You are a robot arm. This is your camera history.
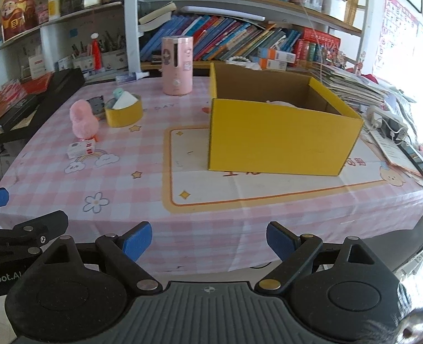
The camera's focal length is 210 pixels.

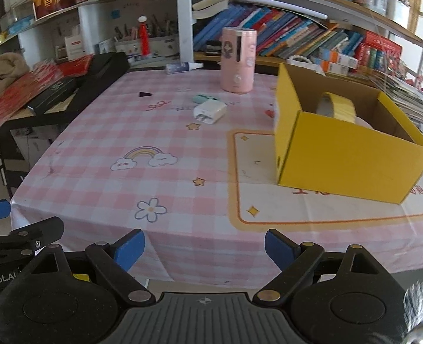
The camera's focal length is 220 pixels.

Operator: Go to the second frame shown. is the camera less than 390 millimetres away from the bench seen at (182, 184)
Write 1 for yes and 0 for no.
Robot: 1
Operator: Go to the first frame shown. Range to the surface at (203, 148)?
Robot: Its depth is about 360 millimetres.
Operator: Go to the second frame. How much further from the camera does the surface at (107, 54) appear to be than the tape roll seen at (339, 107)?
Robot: About 359 millimetres.
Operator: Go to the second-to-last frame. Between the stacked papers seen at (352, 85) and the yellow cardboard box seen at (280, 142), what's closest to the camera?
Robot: Should be the yellow cardboard box.
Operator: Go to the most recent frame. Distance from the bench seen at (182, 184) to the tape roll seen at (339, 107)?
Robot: Approximately 264 millimetres.
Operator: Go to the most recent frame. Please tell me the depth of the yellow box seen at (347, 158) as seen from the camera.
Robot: Its depth is about 239 millimetres.
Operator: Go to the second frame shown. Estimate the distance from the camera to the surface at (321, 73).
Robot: That's 578 millimetres.
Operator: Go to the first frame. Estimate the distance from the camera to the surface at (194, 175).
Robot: That's 308 millimetres.
